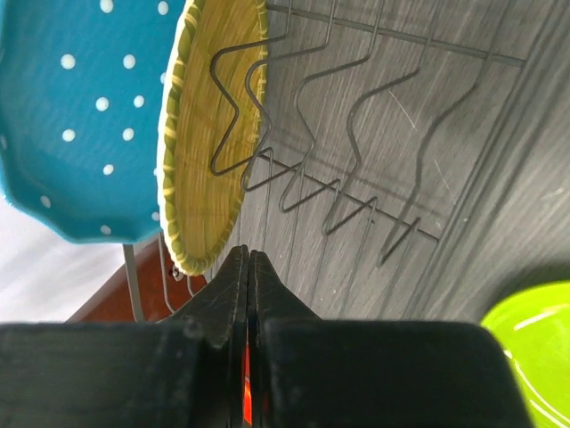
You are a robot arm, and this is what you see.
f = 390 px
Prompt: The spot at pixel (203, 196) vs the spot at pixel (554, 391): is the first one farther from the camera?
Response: No

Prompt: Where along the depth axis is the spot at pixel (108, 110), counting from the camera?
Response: 226 mm

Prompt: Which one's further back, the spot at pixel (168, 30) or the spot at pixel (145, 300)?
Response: The spot at pixel (145, 300)

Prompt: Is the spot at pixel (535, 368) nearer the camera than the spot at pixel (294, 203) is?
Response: Yes

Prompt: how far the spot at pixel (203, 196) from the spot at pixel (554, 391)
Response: 258 mm

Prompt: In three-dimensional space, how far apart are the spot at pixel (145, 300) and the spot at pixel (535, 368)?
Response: 382 mm

